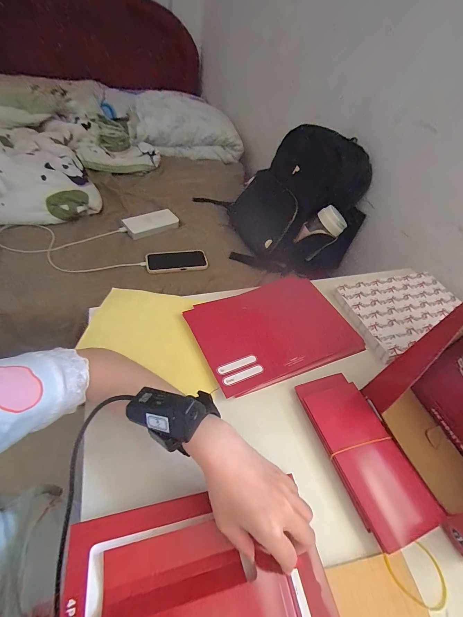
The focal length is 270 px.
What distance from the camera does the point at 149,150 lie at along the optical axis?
1.175 m

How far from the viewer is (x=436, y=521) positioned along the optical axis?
298 mm

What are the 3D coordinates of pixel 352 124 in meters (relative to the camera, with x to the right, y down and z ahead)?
(0.365, -0.552, 0.823)

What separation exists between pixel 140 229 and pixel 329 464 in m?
0.813

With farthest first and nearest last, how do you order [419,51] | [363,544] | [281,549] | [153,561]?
[419,51] → [363,544] → [153,561] → [281,549]

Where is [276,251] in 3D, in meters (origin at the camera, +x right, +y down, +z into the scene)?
(0.134, -0.169, 0.810)

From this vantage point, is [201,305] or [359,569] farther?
[201,305]

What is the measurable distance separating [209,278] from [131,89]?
1483 mm

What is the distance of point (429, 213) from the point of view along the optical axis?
2.162ft

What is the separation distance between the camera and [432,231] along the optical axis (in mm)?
646

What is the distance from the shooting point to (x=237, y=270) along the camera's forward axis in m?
0.791

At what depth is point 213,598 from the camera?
0.241 meters

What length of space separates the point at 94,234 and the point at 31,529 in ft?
2.299

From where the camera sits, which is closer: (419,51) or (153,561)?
(153,561)

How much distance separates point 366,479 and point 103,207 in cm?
94.3

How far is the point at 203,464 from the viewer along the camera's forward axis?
252mm

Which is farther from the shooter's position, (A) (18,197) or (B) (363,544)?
(A) (18,197)

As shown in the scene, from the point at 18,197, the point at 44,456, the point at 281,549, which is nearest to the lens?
the point at 281,549

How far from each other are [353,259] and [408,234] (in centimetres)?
14.8

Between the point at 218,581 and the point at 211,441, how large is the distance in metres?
0.123

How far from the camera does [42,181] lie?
0.780 meters

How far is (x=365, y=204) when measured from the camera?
0.788 m

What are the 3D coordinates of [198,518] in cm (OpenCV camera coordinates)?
(-3.4, 21.3, 27.9)
